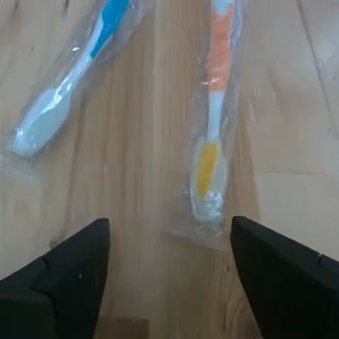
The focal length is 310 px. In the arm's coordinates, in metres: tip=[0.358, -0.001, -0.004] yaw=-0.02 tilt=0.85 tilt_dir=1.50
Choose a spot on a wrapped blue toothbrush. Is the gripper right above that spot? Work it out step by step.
Wrapped blue toothbrush: pixel (72, 84)
Going straight down, the gripper lands at: (171, 232)
Error right in the image: about -0.043 m
Error up in the image: about 0.061 m
Image right, in the arm's axes = (cos(yaw), sin(yaw)) = (cos(-0.02), sin(-0.02)) = (1.000, -0.020)
Image up, in the arm's axes = (-sin(yaw), cos(yaw)) = (0.020, 1.000)
Move = error right * image right + error up * image up = -0.043 * (1.000, -0.020) + 0.061 * (0.020, 1.000) = (-0.042, 0.062) m
Goal = tip + move = (0.358, -0.001) + (-0.042, 0.062) = (0.316, 0.061) m
Length of the move = sqrt((-0.042)^2 + 0.062^2) = 0.075 m
Lined up (within 0.02 m)? 0.075 >= 0.02, so no
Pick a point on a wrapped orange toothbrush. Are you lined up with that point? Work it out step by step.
Wrapped orange toothbrush: pixel (210, 141)
Going straight down, the gripper lands at: (171, 232)
Error right in the image: about 0.018 m
Error up in the image: about 0.041 m
Image right, in the arm's axes = (cos(yaw), sin(yaw)) = (cos(-0.02), sin(-0.02)) = (1.000, -0.020)
Image up, in the arm's axes = (-sin(yaw), cos(yaw)) = (0.020, 1.000)
Move = error right * image right + error up * image up = 0.018 * (1.000, -0.020) + 0.041 * (0.020, 1.000) = (0.019, 0.041) m
Goal = tip + move = (0.358, -0.001) + (0.019, 0.041) = (0.377, 0.040) m
Length of the move = sqrt(0.019^2 + 0.041^2) = 0.045 m
Lined up (within 0.02 m)? 0.045 >= 0.02, so no
